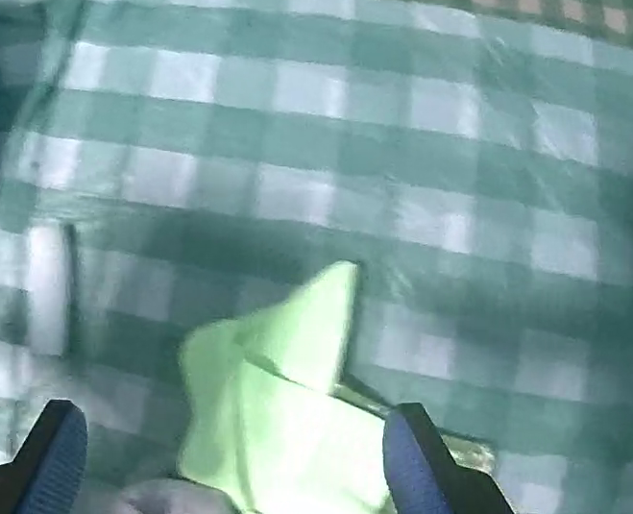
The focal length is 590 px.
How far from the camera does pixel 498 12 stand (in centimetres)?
65.9

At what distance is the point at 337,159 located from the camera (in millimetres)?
290

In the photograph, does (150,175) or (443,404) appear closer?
(443,404)

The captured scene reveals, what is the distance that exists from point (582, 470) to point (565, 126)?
172 millimetres

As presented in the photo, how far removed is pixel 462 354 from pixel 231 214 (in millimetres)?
130

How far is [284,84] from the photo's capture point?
0.978 ft

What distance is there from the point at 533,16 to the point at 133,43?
53.9 centimetres

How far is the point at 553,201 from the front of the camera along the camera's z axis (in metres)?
0.280

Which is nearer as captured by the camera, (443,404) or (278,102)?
(443,404)

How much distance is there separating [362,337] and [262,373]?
50 mm

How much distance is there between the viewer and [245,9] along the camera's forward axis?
30.6 centimetres

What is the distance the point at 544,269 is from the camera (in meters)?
0.275

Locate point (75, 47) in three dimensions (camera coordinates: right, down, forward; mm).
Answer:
(-137, -124, 309)

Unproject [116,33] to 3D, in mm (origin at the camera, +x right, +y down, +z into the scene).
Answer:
(-112, -130, 309)

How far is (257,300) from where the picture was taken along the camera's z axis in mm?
281

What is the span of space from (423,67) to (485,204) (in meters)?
0.078

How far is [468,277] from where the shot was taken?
0.277m

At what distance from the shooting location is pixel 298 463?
246 mm

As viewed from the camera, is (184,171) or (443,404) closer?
(443,404)

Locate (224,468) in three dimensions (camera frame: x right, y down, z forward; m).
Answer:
(-0.040, 0.095, 0.253)

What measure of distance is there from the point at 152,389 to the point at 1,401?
0.087 metres
